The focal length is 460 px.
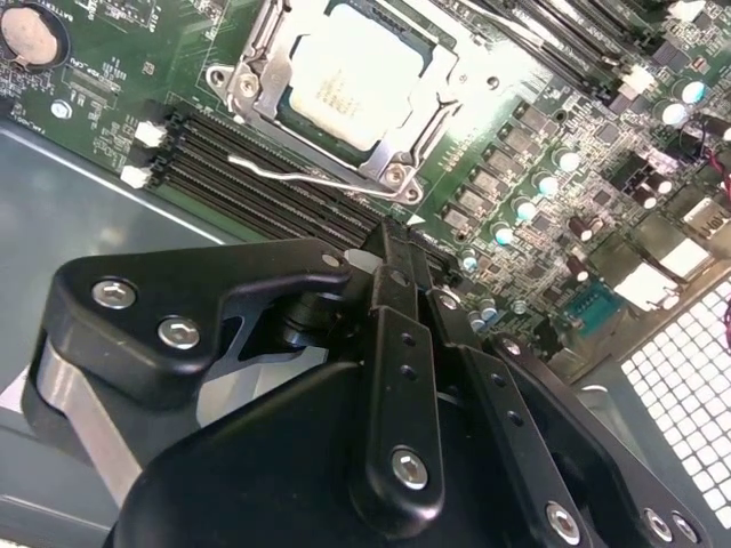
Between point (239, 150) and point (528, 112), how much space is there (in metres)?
0.12

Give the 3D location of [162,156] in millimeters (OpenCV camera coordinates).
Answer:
(-83, -48, 187)

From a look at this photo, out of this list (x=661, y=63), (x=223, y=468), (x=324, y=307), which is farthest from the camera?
(x=661, y=63)

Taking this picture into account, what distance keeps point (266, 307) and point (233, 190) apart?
123mm

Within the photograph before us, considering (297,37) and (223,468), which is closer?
(223,468)

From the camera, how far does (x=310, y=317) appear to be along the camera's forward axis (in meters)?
0.11

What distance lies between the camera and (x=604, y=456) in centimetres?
8.9

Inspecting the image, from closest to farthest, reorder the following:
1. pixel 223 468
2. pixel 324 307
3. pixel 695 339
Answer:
pixel 223 468
pixel 324 307
pixel 695 339

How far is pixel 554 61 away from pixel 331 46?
0.09 metres

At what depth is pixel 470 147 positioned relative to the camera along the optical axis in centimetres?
19.1

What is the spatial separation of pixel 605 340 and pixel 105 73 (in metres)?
0.25

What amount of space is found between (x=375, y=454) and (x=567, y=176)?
0.17 metres

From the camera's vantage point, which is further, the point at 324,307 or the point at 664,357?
the point at 664,357

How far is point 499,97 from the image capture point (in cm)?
18.0

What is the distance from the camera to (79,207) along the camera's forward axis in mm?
201

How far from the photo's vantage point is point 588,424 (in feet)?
0.32

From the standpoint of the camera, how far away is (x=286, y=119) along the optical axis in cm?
18.4

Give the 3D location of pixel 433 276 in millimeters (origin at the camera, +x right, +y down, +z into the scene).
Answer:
(34, 2, 221)

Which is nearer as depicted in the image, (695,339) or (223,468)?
(223,468)

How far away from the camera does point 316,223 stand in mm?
210

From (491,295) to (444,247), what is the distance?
0.04m

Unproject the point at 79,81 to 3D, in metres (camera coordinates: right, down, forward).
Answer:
(-0.115, -0.078, 0.182)

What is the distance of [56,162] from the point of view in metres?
0.19
